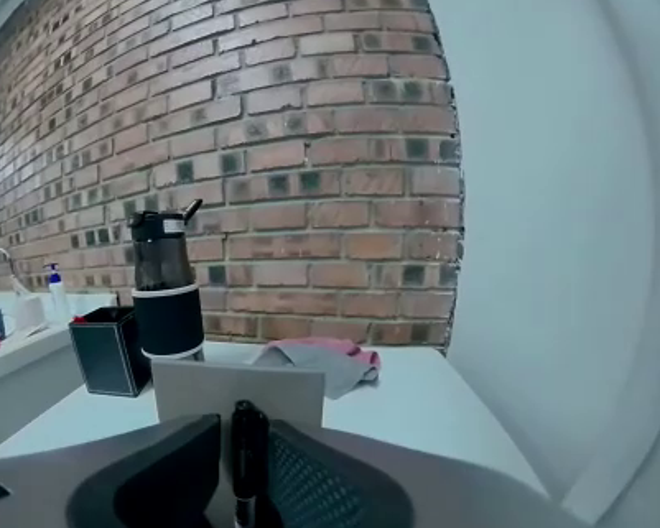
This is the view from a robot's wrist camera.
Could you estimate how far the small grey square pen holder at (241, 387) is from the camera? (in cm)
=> 10.5 centimetres
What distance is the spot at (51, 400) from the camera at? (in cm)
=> 26.7 centimetres
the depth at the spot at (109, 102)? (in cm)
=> 45.4 centimetres
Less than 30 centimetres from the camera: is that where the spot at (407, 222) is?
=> No
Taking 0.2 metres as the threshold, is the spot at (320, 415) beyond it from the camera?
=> No
